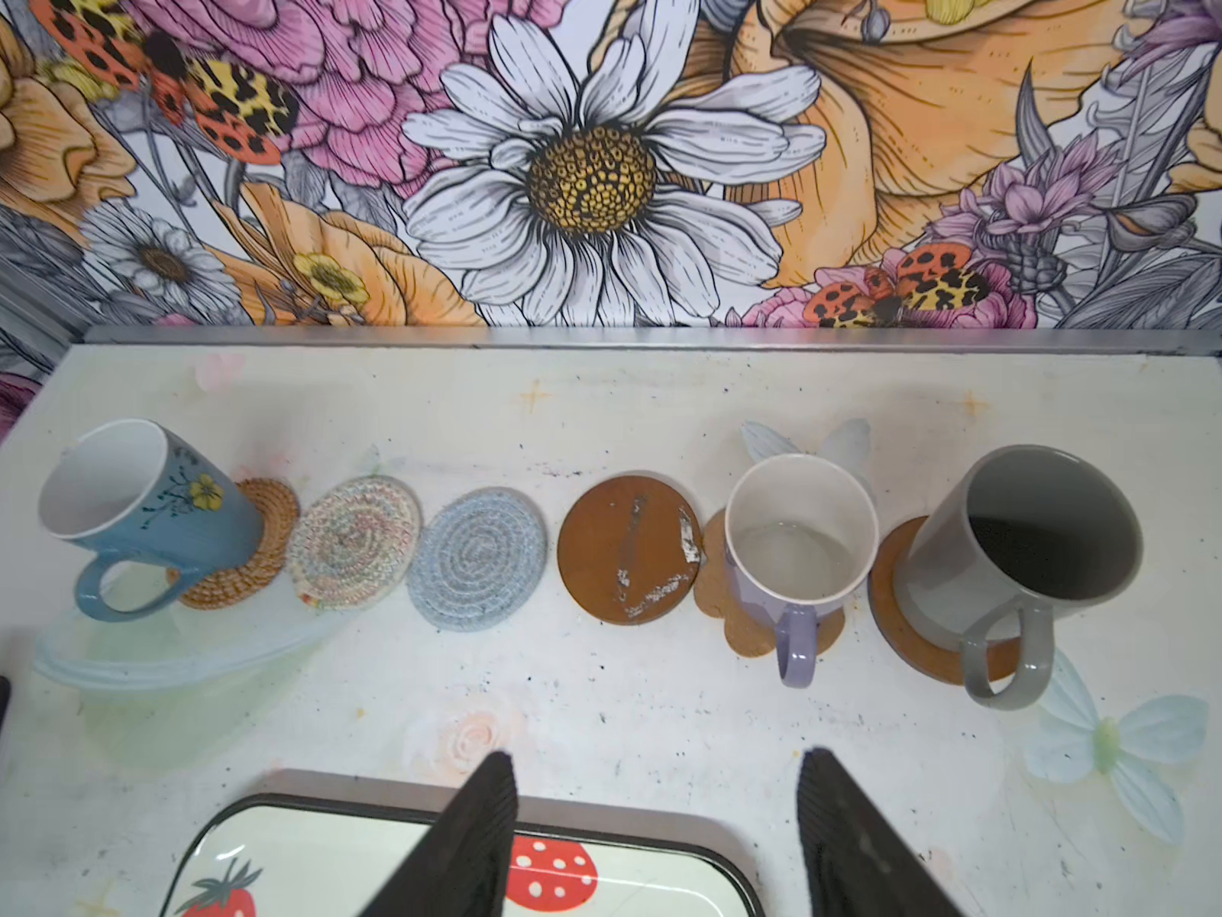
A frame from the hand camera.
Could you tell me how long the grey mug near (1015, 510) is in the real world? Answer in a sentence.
In the real world, the longest dimension of the grey mug near (1015, 510) is about 12.7 centimeters.

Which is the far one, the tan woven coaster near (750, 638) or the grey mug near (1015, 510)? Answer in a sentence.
Comparing the grey mug near (1015, 510) and the tan woven coaster near (750, 638), the more distant object is the tan woven coaster.

